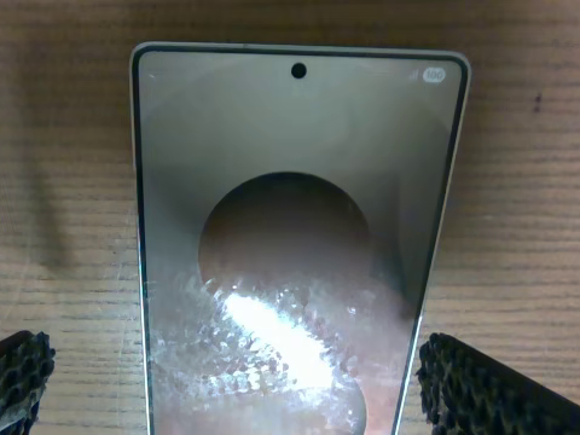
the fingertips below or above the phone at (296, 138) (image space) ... below
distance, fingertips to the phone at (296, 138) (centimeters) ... 5.7
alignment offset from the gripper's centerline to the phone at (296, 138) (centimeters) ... 1.6 right and 4.6 up
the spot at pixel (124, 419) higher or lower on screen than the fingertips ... lower
